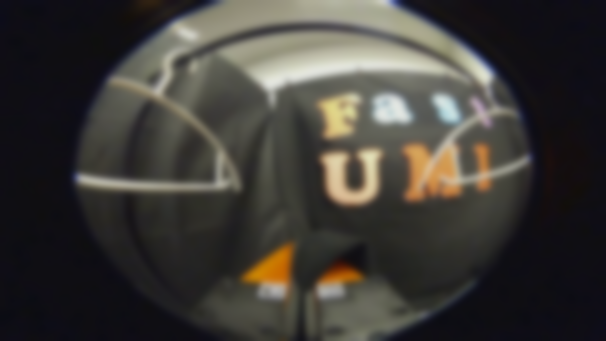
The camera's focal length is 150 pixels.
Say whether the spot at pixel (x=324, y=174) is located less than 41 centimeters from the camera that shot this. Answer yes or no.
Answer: no
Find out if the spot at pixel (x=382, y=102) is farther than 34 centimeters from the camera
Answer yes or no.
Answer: yes
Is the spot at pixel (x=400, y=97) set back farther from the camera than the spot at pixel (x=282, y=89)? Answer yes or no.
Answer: no
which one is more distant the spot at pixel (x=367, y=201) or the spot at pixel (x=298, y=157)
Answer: the spot at pixel (x=298, y=157)
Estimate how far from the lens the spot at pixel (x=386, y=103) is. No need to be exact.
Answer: 68 centimeters
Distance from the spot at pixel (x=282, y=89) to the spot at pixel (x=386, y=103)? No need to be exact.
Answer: 77 centimeters
